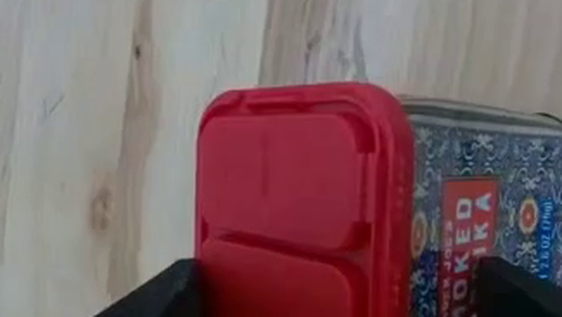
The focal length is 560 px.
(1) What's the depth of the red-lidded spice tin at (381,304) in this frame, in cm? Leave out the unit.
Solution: 8.0
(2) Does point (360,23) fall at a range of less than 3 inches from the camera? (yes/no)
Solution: no
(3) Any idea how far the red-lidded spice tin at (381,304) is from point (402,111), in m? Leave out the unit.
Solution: 0.028
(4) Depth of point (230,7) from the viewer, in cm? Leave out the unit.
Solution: 16.9
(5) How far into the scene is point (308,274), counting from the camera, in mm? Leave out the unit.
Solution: 85
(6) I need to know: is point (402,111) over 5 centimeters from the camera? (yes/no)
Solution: yes
